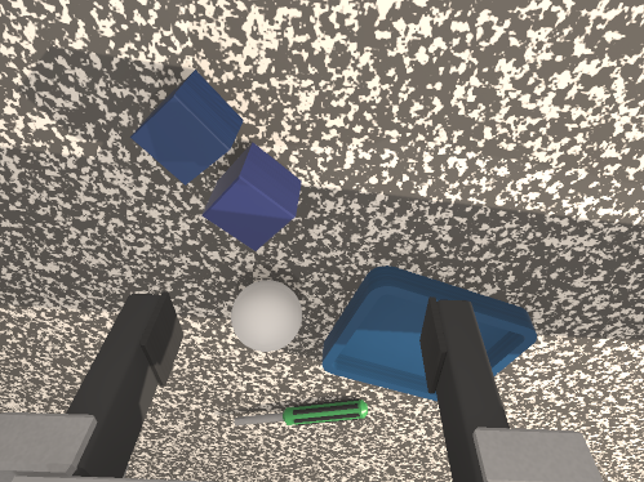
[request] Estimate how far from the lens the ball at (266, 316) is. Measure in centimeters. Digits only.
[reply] 21.7
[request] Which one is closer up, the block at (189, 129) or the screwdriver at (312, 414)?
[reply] block
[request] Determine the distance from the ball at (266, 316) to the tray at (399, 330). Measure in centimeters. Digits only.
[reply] 9.3
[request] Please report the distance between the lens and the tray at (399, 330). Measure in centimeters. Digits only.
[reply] 26.6
